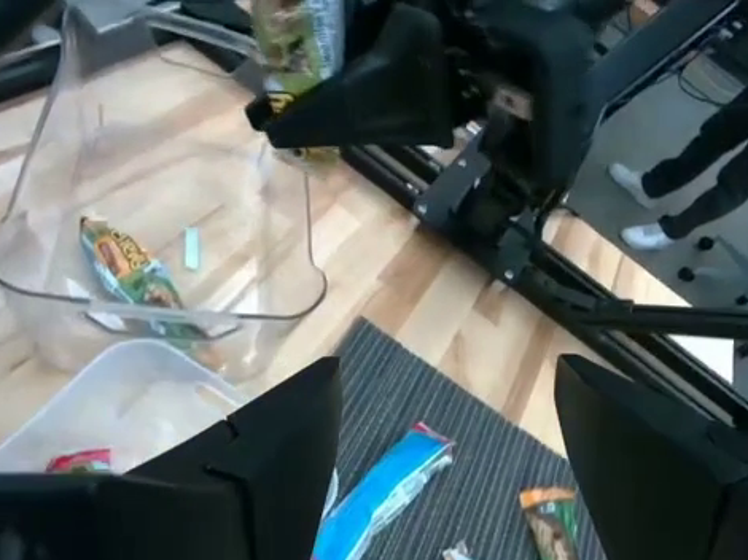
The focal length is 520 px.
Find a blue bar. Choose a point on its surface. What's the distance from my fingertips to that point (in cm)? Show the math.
Where the fingertips would meet: pixel (454, 382), depth: about 11.0 cm
Blue bar: pixel (389, 484), depth: about 35.3 cm
Ahead = object depth - fingertip depth = 35.3 - 11.0 = 24.3 cm
Right of the fingertips: about -2.2 cm
Down from the fingertips: about 11.3 cm
Straight-line distance = sqrt(ahead^2 + right^2 + down^2) = sqrt(24.3^2 + (-2.2)^2 + 11.3^2) = 26.9 cm
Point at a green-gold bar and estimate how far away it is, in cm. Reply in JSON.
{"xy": [134, 277], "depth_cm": 35.4}
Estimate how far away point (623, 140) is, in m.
2.729
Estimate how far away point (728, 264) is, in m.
2.468
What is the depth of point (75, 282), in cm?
35.0
